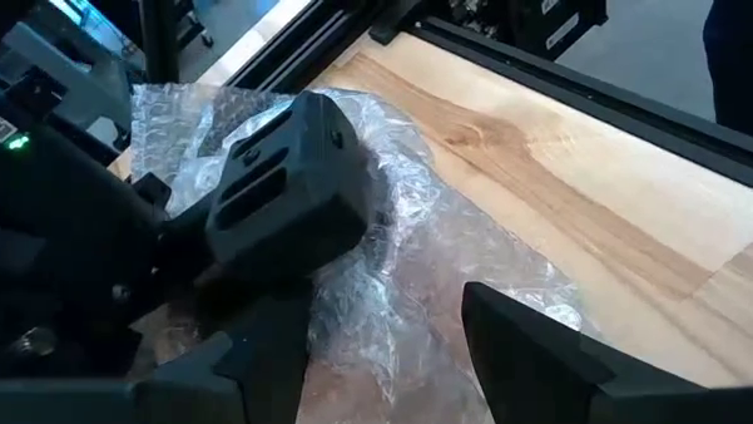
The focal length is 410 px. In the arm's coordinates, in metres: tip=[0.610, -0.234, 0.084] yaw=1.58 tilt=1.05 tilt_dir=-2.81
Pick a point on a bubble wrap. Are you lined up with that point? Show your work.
Bubble wrap: pixel (379, 324)
Going straight down, the gripper lands at: (483, 380)
Error right in the picture ~ -0.005 m
Error up in the picture ~ -0.005 m, after correcting for the viewing angle (in raw pixels, the point is above the landing spot)
Picture right, in the arm's axes = (cos(yaw), sin(yaw)) = (cos(1.58), sin(1.58)) = (-0.009, 1.000)
Picture up, in the arm's axes = (-sin(yaw), cos(yaw)) = (-1.000, -0.009)
Move = error right * picture right + error up * picture up = -0.005 * (-0.009, 1.000) + (-0.005) * (-1.000, -0.009) = (0.005, -0.005) m
Target = tip + move = (0.610, -0.234) + (0.005, -0.005) = (0.615, -0.239) m
Length of the move = sqrt(0.005**2 + (-0.005)**2) = 0.007 m
Lined up (within 0.02 m)? 0.007 < 0.02, so yes
